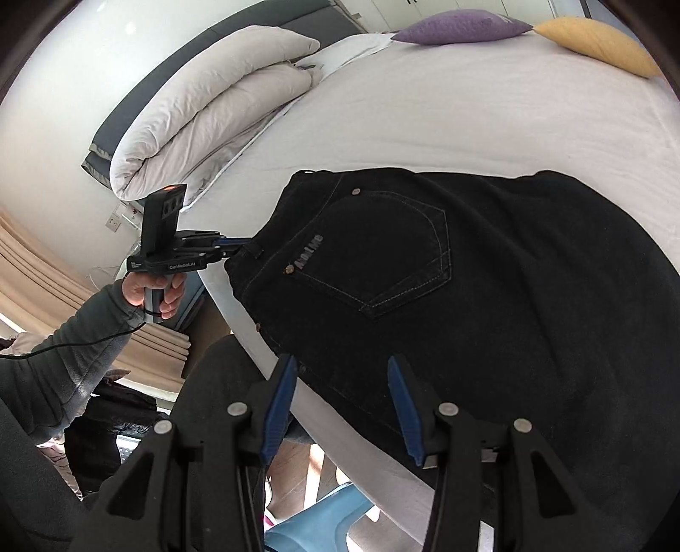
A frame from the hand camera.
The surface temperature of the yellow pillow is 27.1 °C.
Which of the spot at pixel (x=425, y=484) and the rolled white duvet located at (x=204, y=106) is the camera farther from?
the rolled white duvet located at (x=204, y=106)
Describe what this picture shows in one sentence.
A person holds a black gripper device at the edge of a dark denim garment laid on a white bed, with another gripper's blue-tipped jaws in the foreground.
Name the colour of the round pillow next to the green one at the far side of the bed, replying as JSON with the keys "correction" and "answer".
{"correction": "There is no green pillow; the two pillows at the far side of the bed are purple and yellow.", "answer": null}
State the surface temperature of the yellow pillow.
27.1 °C
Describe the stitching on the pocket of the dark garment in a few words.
Light, contrasting stitched lines along the edges
